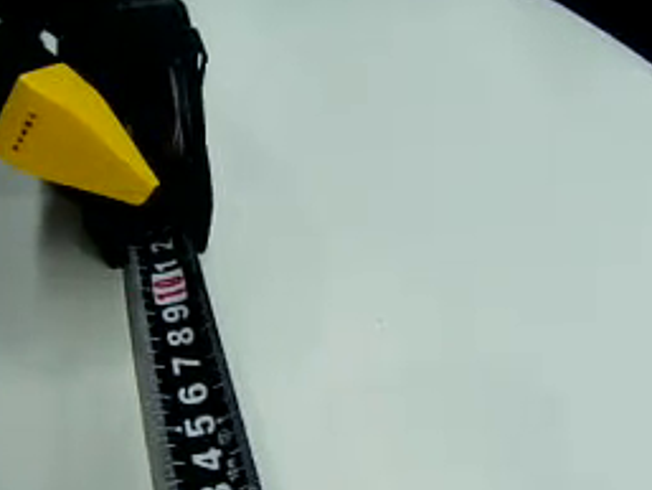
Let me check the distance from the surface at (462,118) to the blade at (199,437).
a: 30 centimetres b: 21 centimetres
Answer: b
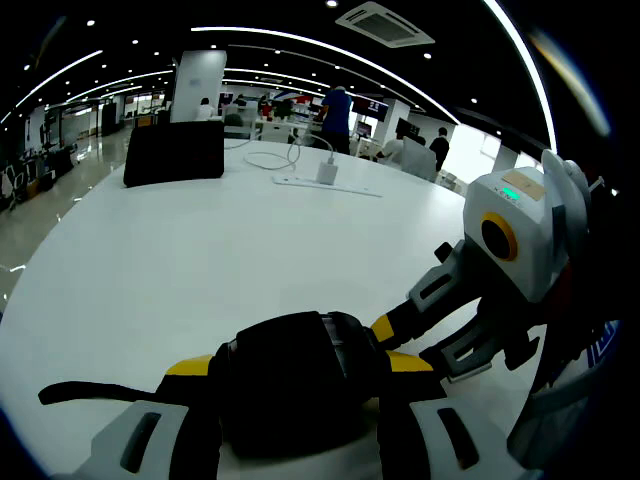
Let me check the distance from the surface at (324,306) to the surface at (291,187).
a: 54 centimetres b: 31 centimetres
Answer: b
